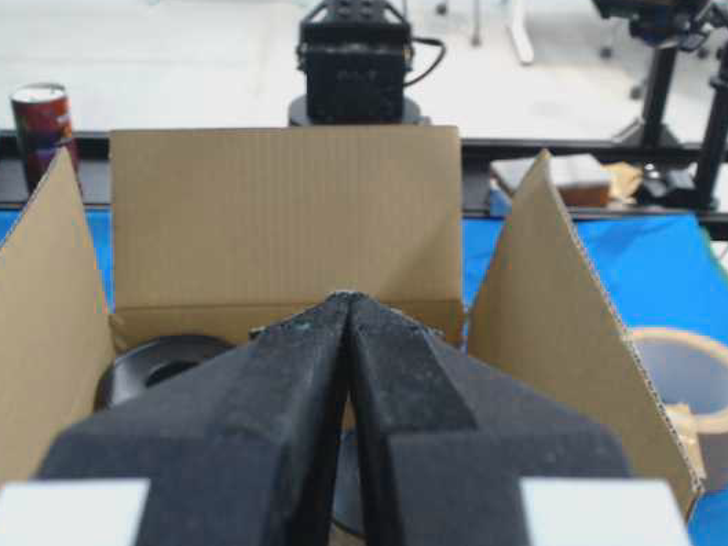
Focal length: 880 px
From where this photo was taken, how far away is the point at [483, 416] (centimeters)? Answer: 8.6
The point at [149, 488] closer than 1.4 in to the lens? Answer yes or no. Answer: no
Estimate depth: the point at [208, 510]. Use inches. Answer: 2.7
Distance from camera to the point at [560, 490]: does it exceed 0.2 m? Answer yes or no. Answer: no
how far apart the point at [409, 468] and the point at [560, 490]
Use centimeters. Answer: 1.2
